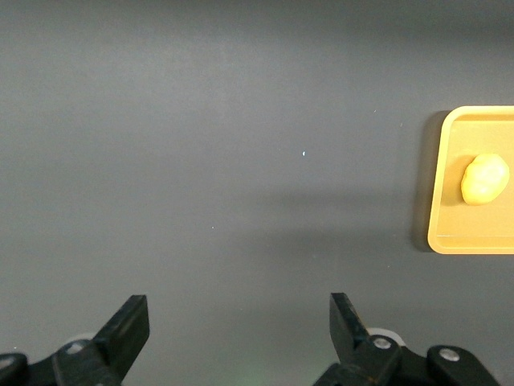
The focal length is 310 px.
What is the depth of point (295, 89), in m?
0.536
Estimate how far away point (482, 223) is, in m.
0.585
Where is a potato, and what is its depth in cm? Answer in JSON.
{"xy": [483, 179], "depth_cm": 52.1}
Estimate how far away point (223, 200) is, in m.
0.586
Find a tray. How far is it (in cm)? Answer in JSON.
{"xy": [450, 233], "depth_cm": 59.1}
